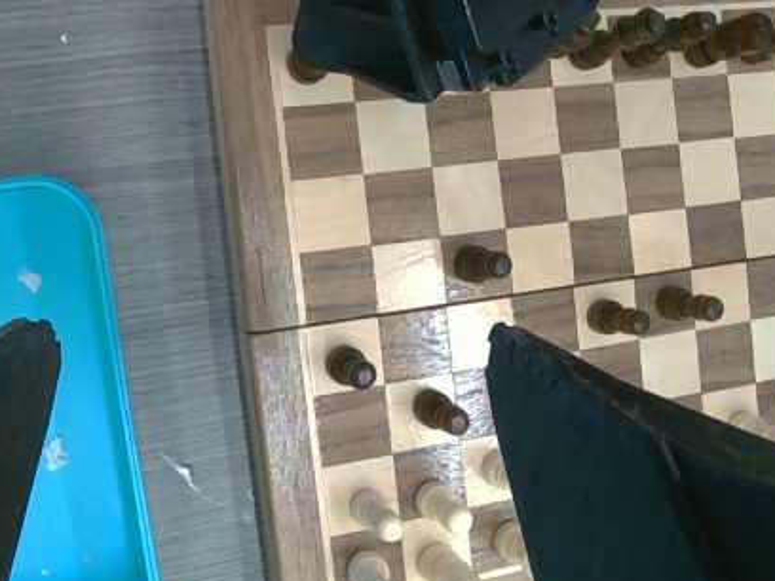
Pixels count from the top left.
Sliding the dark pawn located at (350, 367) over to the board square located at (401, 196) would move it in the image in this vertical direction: up.
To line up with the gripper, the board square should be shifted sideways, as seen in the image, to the left.
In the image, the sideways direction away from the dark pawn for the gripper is left.
